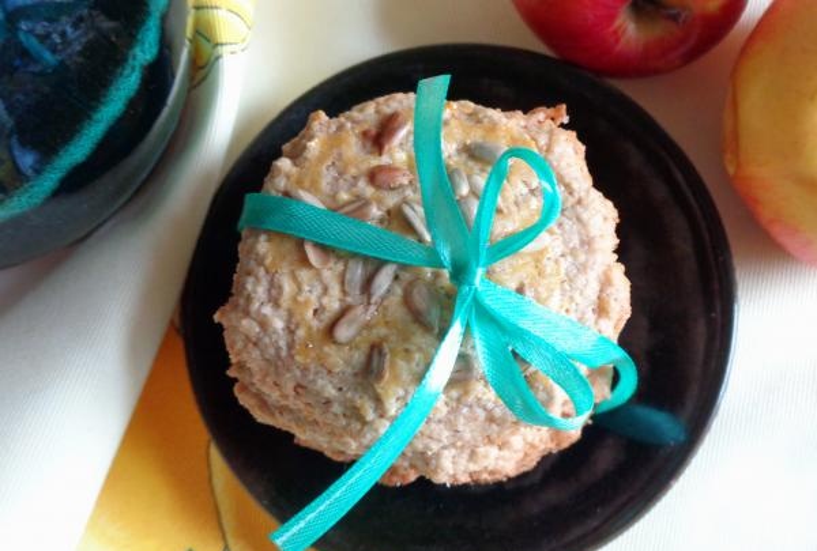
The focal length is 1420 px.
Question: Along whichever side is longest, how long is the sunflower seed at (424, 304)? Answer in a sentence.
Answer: It comes to about 1.1 cm.

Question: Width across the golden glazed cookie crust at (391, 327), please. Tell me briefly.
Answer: Around 8.4 cm, I'd say.

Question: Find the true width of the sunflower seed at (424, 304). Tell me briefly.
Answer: 0.6 cm, roughly.

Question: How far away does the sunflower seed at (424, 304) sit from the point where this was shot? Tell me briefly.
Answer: Approximately 28.4 cm.

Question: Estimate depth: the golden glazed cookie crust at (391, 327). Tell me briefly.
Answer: Estimated at 28.6 cm.

